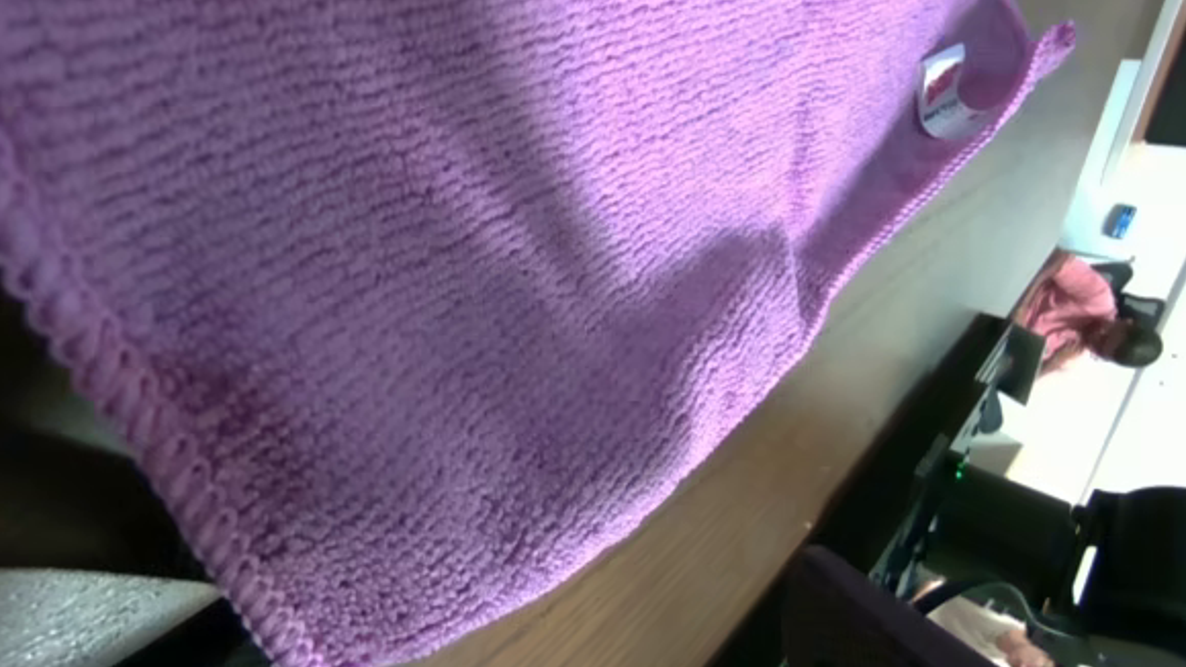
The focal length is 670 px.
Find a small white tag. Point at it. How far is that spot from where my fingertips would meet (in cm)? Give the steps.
Where the fingertips would meet: pixel (548, 580), depth ≈ 9.5 cm
Small white tag: pixel (949, 119), depth ≈ 20.2 cm
Forward = object depth - fingertip depth = 20.2 - 9.5 = 10.7 cm
Right of the fingertips ≈ 12.2 cm
Down from the fingertips ≈ -10.3 cm
Distance = √(forward² + right² + down²) = √(10.7² + 12.2² + (-10.3)²) = 19.2 cm
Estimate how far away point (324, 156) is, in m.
0.071
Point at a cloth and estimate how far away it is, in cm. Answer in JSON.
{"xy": [432, 232], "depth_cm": 8.5}
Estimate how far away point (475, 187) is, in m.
0.089
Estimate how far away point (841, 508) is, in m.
0.329
